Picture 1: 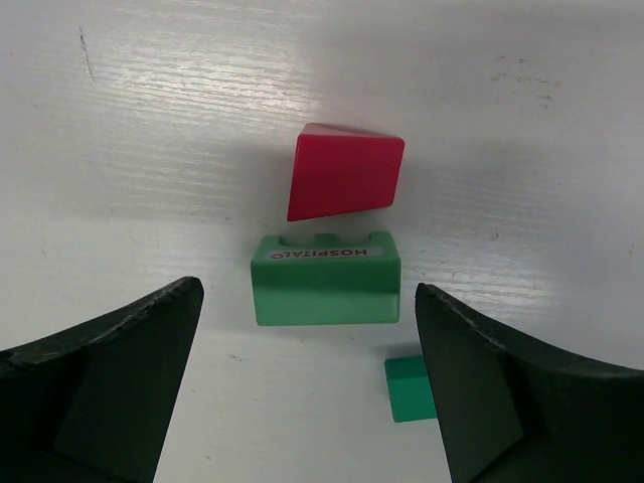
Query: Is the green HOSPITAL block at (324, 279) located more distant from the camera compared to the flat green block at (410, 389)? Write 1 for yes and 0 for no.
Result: 0
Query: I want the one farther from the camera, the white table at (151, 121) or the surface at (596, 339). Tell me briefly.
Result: My answer is the surface at (596, 339).
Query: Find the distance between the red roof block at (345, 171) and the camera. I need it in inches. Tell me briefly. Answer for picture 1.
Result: Its depth is about 5.7 inches.
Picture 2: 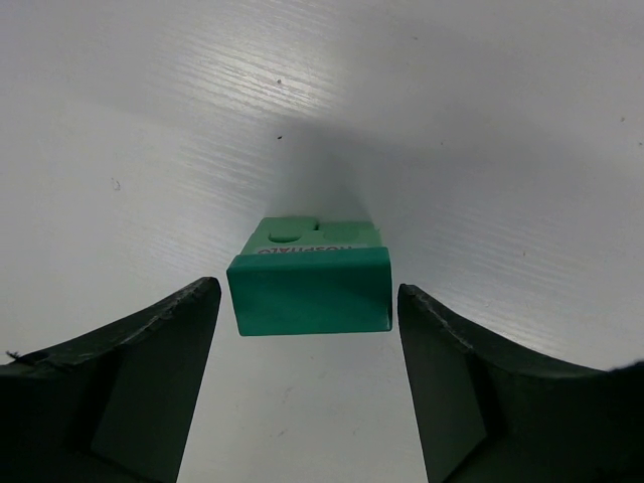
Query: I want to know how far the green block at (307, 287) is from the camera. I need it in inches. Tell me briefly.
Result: It's about 5.6 inches away.
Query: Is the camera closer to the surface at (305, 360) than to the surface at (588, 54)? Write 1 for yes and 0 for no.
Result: 0
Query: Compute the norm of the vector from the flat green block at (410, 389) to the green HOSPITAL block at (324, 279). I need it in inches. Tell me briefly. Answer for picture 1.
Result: Somewhere around 3.1 inches.
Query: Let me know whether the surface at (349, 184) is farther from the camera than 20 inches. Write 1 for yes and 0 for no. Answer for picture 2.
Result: 0
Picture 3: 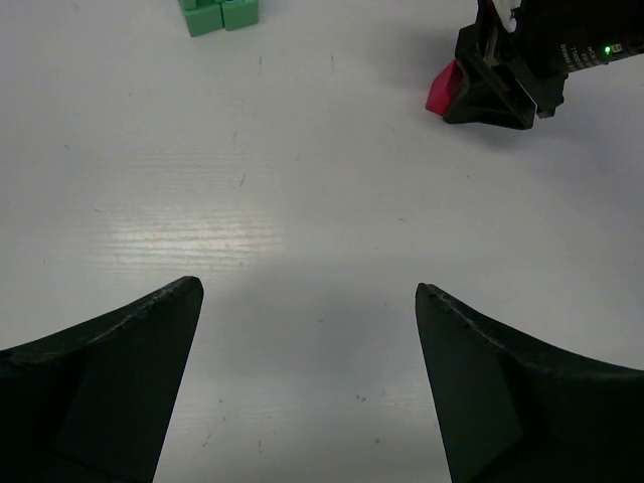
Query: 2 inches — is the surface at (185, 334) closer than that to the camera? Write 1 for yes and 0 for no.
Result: 0
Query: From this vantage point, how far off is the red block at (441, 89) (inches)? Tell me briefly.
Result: 13.3 inches, roughly.
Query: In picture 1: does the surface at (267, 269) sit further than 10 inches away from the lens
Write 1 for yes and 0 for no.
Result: 0
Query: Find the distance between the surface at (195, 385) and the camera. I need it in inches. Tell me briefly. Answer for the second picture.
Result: The camera is 5.1 inches from the surface at (195, 385).
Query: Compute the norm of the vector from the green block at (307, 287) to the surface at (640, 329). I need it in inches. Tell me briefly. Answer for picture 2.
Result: 8.2 inches or so.
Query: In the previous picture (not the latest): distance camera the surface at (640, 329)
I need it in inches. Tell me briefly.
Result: It's about 8.9 inches away.
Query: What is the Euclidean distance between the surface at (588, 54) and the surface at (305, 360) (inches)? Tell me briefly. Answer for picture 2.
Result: My estimate is 8.6 inches.
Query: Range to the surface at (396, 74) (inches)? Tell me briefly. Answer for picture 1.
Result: The surface at (396, 74) sits about 6.1 inches away.
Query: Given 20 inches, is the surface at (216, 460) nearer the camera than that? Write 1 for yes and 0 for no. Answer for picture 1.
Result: 1
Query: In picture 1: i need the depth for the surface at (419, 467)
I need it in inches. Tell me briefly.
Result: I'd estimate 9.1 inches.
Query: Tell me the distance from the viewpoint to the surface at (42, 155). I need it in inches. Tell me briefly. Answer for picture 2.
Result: Its depth is about 8.2 inches.
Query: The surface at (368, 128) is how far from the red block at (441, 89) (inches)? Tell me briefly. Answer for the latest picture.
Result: Looks like 2.7 inches.
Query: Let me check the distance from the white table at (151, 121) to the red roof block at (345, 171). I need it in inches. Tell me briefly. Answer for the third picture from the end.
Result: Estimated: 3.4 inches.
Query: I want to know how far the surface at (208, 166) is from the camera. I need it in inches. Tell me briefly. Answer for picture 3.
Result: Depth: 13.0 inches.
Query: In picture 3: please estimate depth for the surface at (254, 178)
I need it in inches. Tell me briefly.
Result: I'd say 13.2 inches.
